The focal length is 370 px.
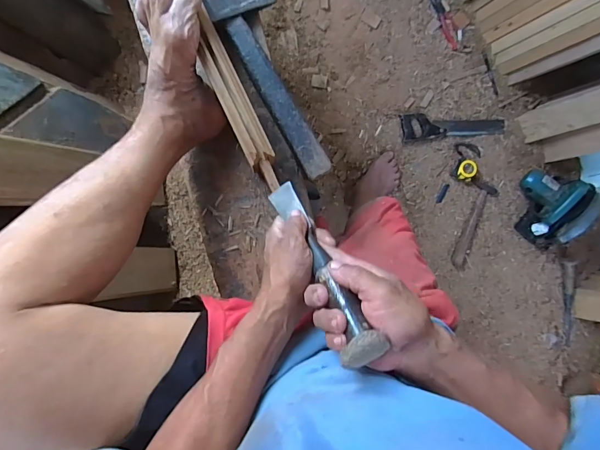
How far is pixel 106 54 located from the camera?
104.3cm

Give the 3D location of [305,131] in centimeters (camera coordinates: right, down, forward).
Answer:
(0.9, -14.1, 56.6)

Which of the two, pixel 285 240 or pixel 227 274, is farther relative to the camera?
pixel 227 274

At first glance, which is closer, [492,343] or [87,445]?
[87,445]

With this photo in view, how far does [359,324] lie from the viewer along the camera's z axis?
1.139 feet

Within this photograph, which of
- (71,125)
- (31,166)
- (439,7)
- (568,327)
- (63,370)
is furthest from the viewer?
(568,327)

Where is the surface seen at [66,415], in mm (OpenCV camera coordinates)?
(-209, 171, 337)

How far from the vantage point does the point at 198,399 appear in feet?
1.20

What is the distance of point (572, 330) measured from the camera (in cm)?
134.1

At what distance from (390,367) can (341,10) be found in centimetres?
114.7

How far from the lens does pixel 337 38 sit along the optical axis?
116.5 centimetres

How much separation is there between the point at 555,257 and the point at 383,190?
2.178 ft

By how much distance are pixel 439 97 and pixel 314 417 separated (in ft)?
3.71

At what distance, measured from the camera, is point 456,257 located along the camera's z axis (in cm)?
125.3

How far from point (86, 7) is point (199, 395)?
41.12 inches

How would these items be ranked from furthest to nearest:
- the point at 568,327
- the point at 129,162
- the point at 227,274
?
the point at 568,327, the point at 227,274, the point at 129,162

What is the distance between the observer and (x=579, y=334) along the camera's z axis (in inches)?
53.02

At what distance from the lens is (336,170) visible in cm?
122.8

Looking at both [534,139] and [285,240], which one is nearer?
[285,240]

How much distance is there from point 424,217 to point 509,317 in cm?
45.8

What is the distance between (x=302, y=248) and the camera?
1.304ft

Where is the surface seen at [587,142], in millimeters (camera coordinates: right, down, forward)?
(838, -240, 1087)

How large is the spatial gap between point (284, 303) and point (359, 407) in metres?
0.12
